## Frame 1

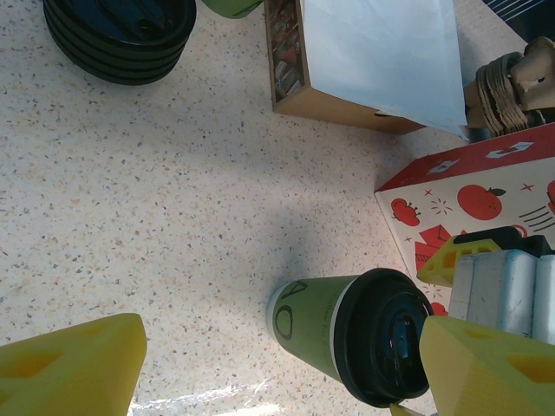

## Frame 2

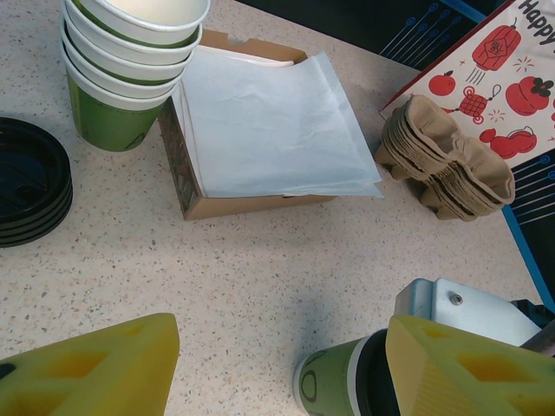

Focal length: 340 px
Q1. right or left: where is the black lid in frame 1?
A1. Right

